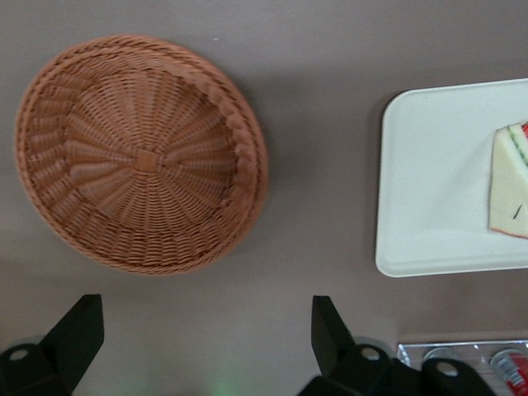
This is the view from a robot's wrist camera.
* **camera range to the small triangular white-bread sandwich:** 0.460 meters.
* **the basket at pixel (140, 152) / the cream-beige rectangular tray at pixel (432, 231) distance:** 0.408 meters.
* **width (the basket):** 0.288 meters.
